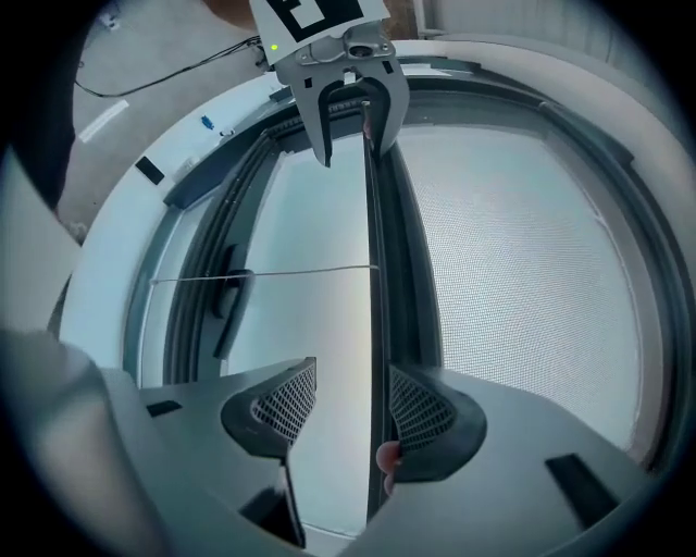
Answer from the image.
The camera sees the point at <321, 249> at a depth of 230 mm.
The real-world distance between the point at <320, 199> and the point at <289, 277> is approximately 150 mm.
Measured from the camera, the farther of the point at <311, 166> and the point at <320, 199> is the point at <311, 166>.
